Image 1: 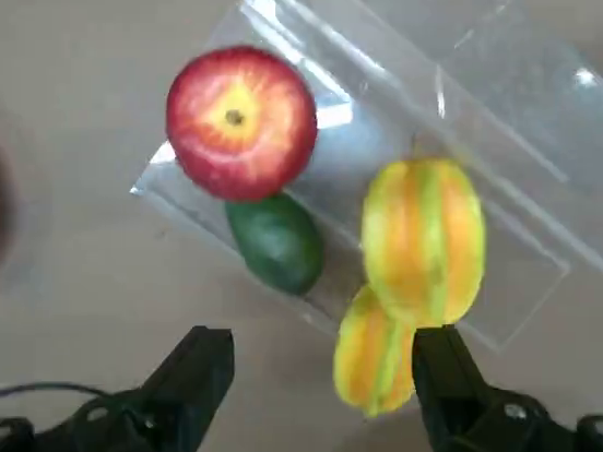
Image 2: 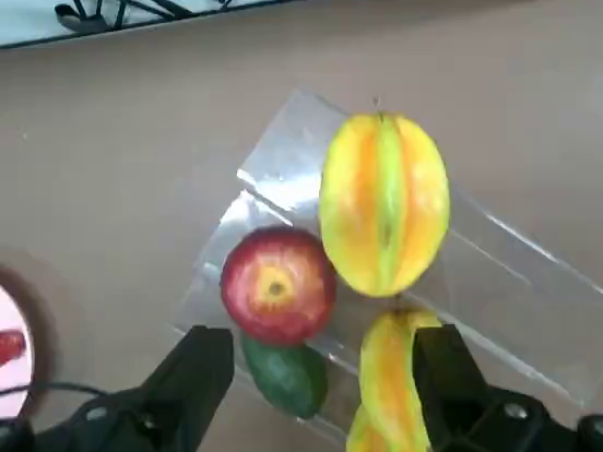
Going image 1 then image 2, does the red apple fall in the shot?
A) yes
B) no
A

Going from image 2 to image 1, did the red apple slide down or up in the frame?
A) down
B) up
B

